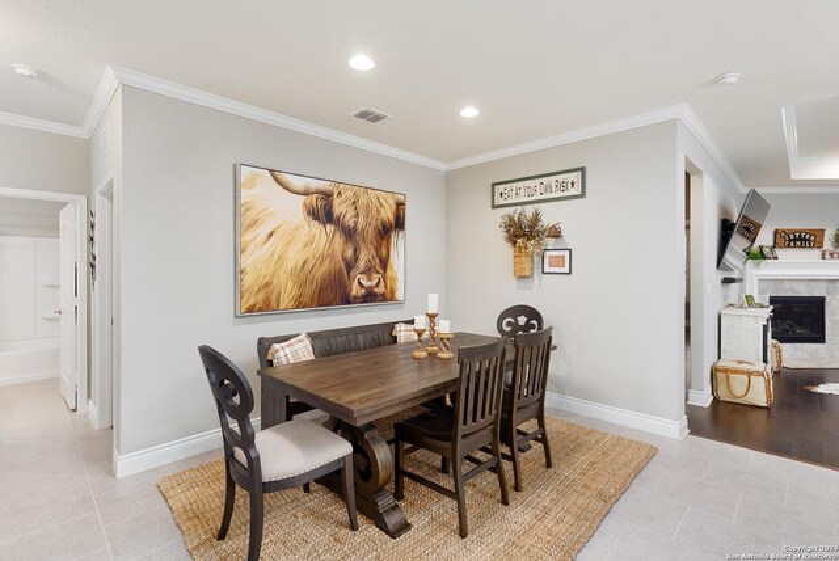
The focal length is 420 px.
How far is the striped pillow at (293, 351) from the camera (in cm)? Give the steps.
Edge pixels: (266, 355), (312, 345)
Physical size ~ 31.3 cm
Size in pixels = sqrt((312 - 266)**2 + (355 - 345)**2) = 47 px
Depth = focal length * physical size / size in pixels = 420 * 31.3 / 47 = 279.7 cm
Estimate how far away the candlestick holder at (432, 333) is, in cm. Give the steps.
Edge pixels: (432, 312), (432, 354)
Physical size ~ 29.7 cm
Size in pixels = 354 - 312 = 42 px
Depth = focal length * physical size / size in pixels = 420 * 29.7 / 42 = 297.0 cm
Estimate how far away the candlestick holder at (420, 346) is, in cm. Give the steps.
Edge pixels: (422, 328), (420, 359)
Physical size ~ 20.9 cm
Size in pixels = sqrt((422 - 420)**2 + (359 - 328)**2) = 31 px
Depth = focal length * physical size / size in pixels = 420 * 20.9 / 31 = 283.2 cm
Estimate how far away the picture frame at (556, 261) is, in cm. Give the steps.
Edge pixels: (541, 261), (572, 261)
Physical size ~ 28.1 cm
Size in pixels = 572 - 541 = 31 px
Depth = focal length * physical size / size in pixels = 420 * 28.1 / 31 = 380.7 cm
